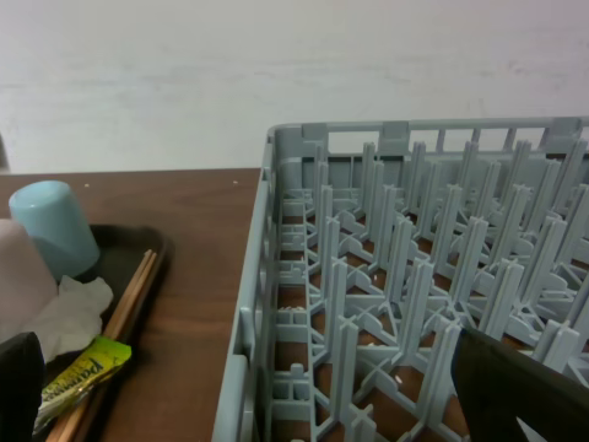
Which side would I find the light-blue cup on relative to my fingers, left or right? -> Left
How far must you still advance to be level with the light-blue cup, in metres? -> 0.263 m
